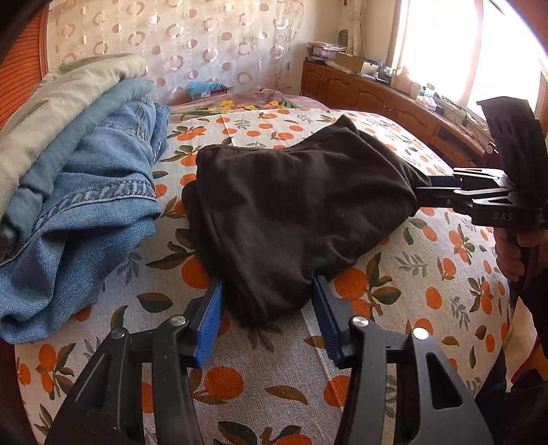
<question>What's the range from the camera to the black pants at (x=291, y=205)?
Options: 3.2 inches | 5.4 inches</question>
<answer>5.4 inches</answer>
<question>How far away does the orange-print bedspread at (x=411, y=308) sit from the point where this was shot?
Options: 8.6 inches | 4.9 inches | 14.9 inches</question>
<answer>4.9 inches</answer>
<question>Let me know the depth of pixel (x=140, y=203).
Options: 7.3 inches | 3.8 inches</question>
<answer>3.8 inches</answer>
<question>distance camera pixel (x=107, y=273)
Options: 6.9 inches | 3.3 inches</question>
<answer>3.3 inches</answer>
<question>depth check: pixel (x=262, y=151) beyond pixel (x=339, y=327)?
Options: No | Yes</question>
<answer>Yes</answer>
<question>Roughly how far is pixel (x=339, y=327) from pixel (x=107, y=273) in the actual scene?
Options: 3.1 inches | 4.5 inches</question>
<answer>4.5 inches</answer>
